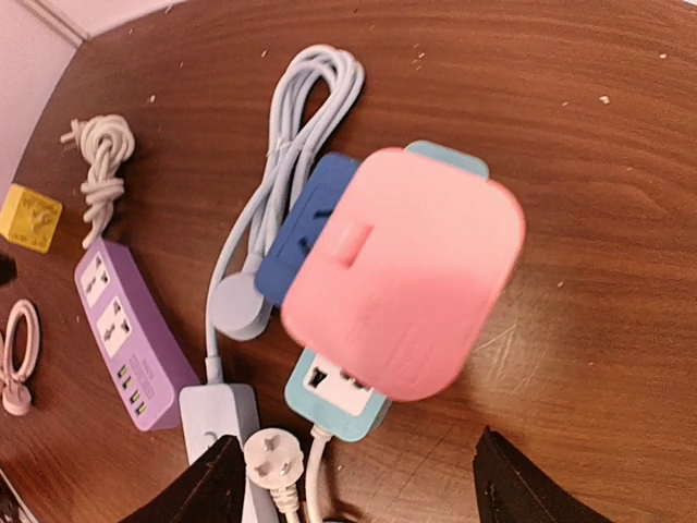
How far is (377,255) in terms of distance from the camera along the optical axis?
102 millimetres

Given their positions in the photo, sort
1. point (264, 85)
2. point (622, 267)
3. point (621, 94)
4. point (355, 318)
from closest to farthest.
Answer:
point (355, 318) → point (622, 267) → point (621, 94) → point (264, 85)

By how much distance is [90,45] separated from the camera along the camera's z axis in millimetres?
456

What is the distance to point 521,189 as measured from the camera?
0.20 meters

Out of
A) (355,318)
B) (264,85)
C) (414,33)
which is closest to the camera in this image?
(355,318)

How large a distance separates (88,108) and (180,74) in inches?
7.25

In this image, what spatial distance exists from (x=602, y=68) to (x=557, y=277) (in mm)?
165

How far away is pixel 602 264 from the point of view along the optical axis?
6.99 inches

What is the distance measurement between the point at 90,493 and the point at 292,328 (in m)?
0.33

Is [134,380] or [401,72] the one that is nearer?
[134,380]

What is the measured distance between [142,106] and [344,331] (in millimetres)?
376

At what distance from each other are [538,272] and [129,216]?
32.8cm

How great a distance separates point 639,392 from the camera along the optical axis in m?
0.15

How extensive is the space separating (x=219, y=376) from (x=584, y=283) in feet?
0.73

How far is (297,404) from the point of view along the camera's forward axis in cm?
17.7

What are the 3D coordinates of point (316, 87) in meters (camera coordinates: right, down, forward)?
(-0.029, -0.132, 0.263)

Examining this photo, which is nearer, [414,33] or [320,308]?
[320,308]

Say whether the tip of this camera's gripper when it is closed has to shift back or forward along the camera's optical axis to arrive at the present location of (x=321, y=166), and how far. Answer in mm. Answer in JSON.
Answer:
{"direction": "forward", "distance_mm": 40}

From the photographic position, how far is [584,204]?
7.40 inches

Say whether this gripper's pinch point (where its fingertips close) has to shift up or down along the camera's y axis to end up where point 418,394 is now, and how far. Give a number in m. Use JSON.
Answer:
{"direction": "up", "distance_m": 0.020}

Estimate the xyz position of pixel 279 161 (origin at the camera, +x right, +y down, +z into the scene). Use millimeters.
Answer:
(-48, -62, 229)

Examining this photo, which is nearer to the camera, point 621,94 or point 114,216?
point 621,94

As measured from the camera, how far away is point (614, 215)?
181 millimetres

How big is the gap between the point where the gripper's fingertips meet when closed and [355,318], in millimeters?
39

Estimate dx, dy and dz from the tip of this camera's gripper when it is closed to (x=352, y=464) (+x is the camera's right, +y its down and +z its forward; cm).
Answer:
(-0.3, 6.4, 9.9)

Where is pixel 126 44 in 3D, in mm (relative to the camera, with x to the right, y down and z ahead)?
(-326, -308, 399)

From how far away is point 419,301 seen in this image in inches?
3.69
